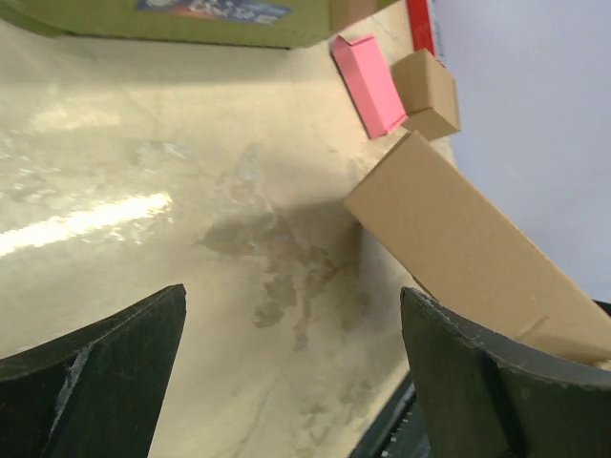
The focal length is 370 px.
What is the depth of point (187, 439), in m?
0.27
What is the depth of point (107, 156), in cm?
25.6
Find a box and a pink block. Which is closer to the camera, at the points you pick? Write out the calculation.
Box: at (425, 85), depth: about 56.0 cm
Pink block: at (359, 59), depth: about 48.3 cm
Compare the depths: 48.3 < 56.0
Closer: pink block
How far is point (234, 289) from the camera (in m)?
0.32
